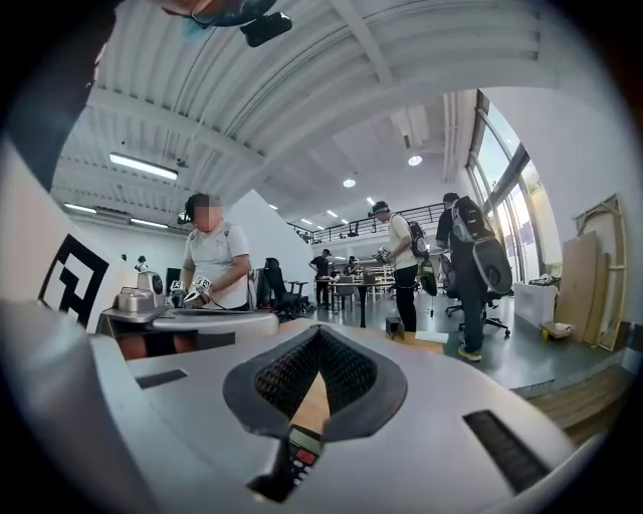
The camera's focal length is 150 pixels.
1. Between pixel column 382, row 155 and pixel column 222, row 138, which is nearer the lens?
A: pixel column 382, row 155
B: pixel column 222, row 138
B
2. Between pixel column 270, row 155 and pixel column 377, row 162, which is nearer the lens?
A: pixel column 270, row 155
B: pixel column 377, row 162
A
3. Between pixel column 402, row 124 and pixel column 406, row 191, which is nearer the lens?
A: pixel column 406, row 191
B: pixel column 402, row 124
B
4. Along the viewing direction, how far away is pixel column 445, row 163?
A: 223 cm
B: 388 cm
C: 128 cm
B
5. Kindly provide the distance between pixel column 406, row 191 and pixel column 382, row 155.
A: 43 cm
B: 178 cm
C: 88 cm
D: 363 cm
B
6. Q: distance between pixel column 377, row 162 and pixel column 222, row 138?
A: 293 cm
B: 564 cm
B
